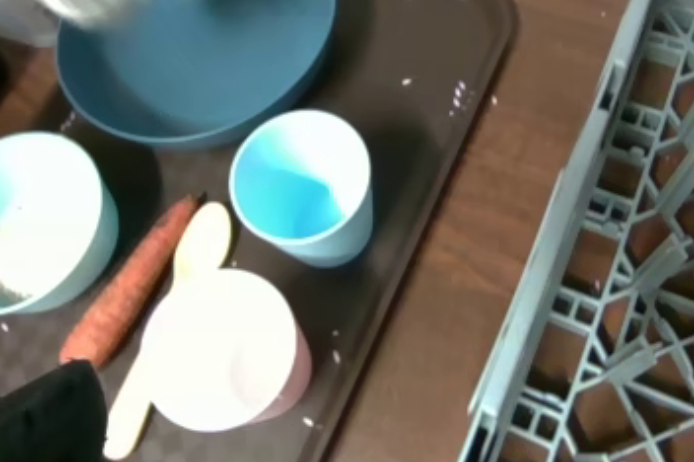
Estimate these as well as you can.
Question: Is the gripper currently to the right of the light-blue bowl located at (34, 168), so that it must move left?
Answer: Yes.

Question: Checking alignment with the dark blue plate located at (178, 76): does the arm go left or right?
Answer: Left.

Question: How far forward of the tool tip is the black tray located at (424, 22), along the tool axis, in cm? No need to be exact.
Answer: 41 centimetres.

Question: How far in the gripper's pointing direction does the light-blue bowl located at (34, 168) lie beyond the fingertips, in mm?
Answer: 323 millimetres.

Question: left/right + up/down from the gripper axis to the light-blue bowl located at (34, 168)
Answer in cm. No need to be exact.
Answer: Left by 25 centimetres, then down by 10 centimetres.

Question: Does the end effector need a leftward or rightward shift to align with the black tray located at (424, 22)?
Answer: Right.

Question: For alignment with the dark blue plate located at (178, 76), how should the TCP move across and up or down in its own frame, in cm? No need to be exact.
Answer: Left by 17 centimetres, then down by 6 centimetres.

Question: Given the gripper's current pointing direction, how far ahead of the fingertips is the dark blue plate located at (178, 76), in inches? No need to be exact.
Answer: 16 inches.

